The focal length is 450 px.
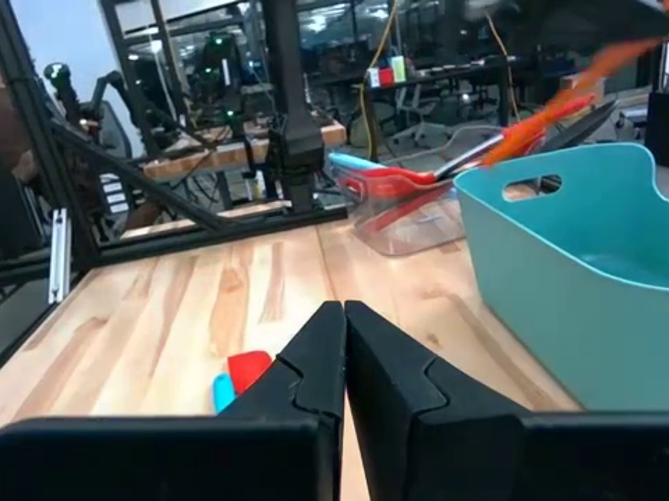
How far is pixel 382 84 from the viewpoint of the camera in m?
3.22

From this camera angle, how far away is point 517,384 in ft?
1.10

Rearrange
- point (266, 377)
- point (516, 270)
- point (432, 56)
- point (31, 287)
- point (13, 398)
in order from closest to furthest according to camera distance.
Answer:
point (266, 377)
point (516, 270)
point (13, 398)
point (31, 287)
point (432, 56)

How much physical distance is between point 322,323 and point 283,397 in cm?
3.0

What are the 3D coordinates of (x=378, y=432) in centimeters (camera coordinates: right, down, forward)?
(0.8, 3.1, 7.9)

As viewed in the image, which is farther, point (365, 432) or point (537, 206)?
point (537, 206)

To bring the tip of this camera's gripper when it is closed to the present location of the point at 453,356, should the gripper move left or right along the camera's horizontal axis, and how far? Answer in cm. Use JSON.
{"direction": "right", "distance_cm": 9.3}

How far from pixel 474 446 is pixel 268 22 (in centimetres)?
68.6

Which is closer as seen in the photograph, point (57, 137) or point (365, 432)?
point (365, 432)

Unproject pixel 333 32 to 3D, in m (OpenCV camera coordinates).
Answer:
(-0.009, -1.703, 3.528)

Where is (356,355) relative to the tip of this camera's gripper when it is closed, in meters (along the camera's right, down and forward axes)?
(0.000, 0.002, -0.019)

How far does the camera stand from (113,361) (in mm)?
448

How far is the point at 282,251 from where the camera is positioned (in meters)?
0.66

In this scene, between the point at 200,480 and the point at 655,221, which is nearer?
the point at 200,480

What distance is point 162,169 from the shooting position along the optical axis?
1.61m

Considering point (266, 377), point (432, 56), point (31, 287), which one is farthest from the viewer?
point (432, 56)

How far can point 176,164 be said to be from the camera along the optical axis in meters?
1.62

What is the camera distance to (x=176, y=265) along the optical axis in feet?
2.19

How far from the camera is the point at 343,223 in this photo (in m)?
0.72

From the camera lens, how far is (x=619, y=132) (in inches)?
144.87

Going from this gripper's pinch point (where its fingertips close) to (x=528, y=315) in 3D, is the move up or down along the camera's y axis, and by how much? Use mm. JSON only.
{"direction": "down", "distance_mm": 31}

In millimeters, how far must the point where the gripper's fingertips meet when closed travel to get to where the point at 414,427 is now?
49

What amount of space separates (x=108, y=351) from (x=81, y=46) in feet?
10.41

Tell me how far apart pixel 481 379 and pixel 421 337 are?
7.2 centimetres

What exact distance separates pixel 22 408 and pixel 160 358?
0.415ft

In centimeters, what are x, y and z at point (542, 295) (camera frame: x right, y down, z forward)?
(14.5, 3.2, 32.2)

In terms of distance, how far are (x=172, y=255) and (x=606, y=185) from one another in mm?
587
